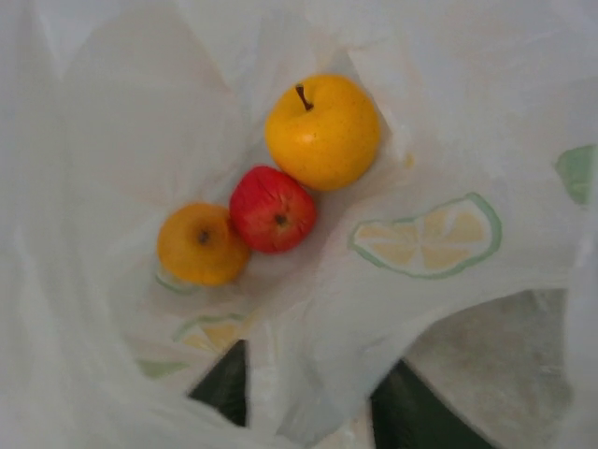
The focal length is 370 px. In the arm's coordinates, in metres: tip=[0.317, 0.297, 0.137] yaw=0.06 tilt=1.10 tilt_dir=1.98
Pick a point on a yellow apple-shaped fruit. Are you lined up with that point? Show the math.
Yellow apple-shaped fruit: pixel (322, 131)
Spot straight below the gripper: (450, 399)
Error right in the picture ≈ -0.034 m
Error up in the picture ≈ 0.154 m
Picture right, in the arm's axes = (cos(yaw), sin(yaw)) = (cos(0.06), sin(0.06)) = (0.998, 0.060)
Picture up, in the arm's axes = (-sin(yaw), cos(yaw)) = (-0.060, 0.998)
Move = error right × picture right + error up × picture up = -0.034 × (0.998, 0.060) + 0.154 × (-0.060, 0.998) = (-0.043, 0.152) m
New position = tip + move = (0.317, 0.297) + (-0.043, 0.152) = (0.274, 0.449) m
Distance to move = √((-0.043)² + 0.152²) = 0.158 m
Lined up (within 0.02 m)? 0.158 ≥ 0.02, so no
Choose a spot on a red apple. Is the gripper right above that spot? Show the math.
Red apple: pixel (272, 209)
Spot straight below the gripper: (450, 399)
Error right in the picture ≈ -0.084 m
Error up in the picture ≈ 0.120 m
Picture right, in the arm's axes = (cos(yaw), sin(yaw)) = (cos(0.06), sin(0.06)) = (0.998, 0.060)
Picture up, in the arm's axes = (-sin(yaw), cos(yaw)) = (-0.060, 0.998)
Move = error right × picture right + error up × picture up = -0.084 × (0.998, 0.060) + 0.120 × (-0.060, 0.998) = (-0.091, 0.115) m
New position = tip + move = (0.317, 0.297) + (-0.091, 0.115) = (0.226, 0.412) m
Distance to move = √((-0.091)² + 0.115²) = 0.147 m
Lined up (within 0.02 m)? 0.147 ≥ 0.02, so no
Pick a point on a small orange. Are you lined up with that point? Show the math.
Small orange: pixel (199, 243)
Spot straight below the gripper: (450, 399)
Error right in the picture ≈ -0.138 m
Error up in the picture ≈ 0.103 m
Picture right, in the arm's axes = (cos(yaw), sin(yaw)) = (cos(0.06), sin(0.06)) = (0.998, 0.060)
Picture up, in the arm's axes = (-sin(yaw), cos(yaw)) = (-0.060, 0.998)
Move = error right × picture right + error up × picture up = -0.138 × (0.998, 0.060) + 0.103 × (-0.060, 0.998) = (-0.144, 0.095) m
New position = tip + move = (0.317, 0.297) + (-0.144, 0.095) = (0.173, 0.392) m
Distance to move = √((-0.144)² + 0.095²) = 0.173 m
Lined up (within 0.02 m)? 0.173 ≥ 0.02, so no
